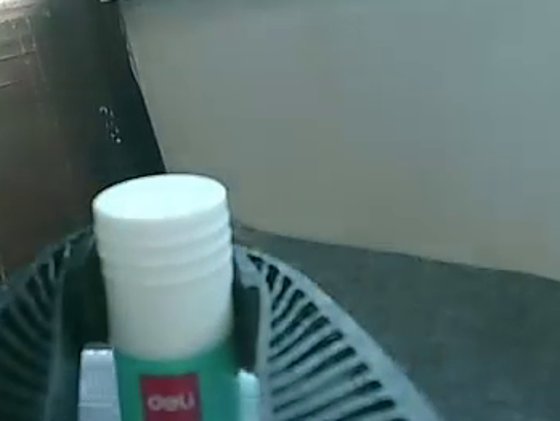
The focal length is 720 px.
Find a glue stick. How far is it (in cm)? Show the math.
Location: (162, 227)
Edge pixels: (112, 346), (230, 335)
Apparent size = √((230 − 112)² + (346 − 335)²) = 119 px
True size ≈ 1.9 cm
Depth = focal length × true size / apparent size = 720 × 1.9 / 119 = 11.5 cm
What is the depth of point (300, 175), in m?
0.606
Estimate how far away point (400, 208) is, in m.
0.540
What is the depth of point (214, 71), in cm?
62.8
